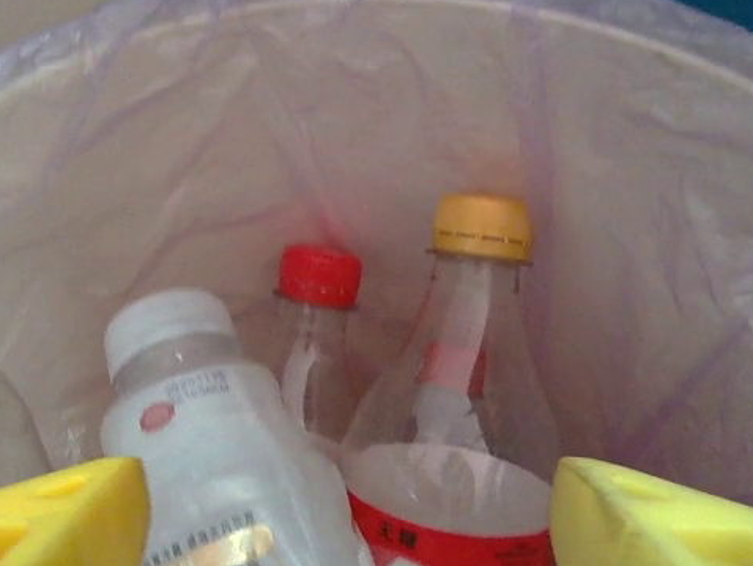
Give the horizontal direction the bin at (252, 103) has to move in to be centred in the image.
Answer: Right.
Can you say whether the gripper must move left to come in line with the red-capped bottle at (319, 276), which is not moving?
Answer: Yep.
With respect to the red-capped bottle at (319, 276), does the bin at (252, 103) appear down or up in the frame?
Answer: Up.
